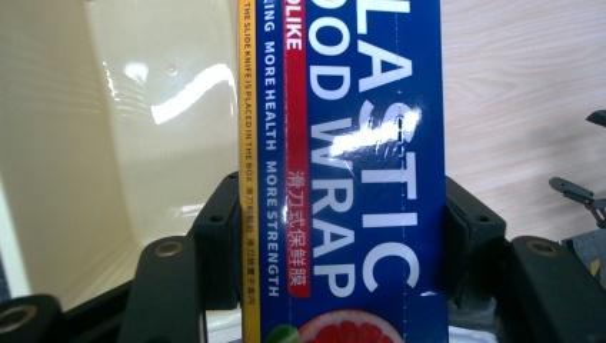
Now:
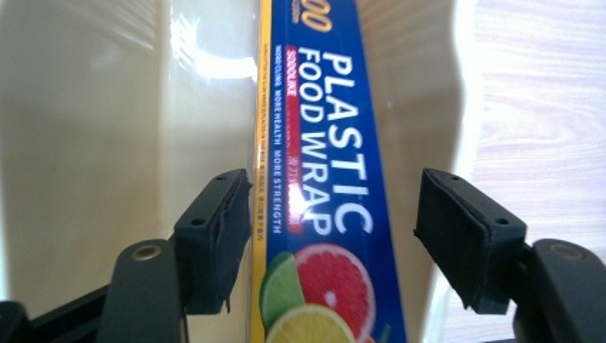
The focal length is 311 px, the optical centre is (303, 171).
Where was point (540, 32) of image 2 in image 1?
hidden
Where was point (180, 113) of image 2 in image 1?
[131, 153]
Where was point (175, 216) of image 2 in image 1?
[146, 229]
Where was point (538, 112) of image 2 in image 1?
hidden
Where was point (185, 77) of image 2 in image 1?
[129, 127]
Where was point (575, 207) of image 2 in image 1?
[469, 158]
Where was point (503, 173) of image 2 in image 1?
hidden
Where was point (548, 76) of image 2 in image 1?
hidden
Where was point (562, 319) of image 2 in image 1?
on the gripper
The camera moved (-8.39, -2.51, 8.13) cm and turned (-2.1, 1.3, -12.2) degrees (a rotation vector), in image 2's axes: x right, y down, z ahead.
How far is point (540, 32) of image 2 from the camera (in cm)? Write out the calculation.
Same point in image 1: hidden, so can't triangulate
Estimated depth ≈ 28.1 cm
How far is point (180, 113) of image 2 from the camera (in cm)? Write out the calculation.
Same point in image 1: (131, 153)
Lens distortion: small
Corrected for the turn = (131, 153) rotated by (2.1, -1.3, 12.2) degrees = (130, 104)
Disparity in x = 130 − 180 = -50 px
Pixels from centre = 130 − 303 = -173 px
Depth = (focal length × move right − pixels from centre × move ahead) ÷ disparity = (311 × (-8.39) − (-173) × 8.13) ÷ (-50) = (-2609.29 − (-1406.49)) ÷ (-50) = -1202.8 ÷ (-50) = 24.1 cm
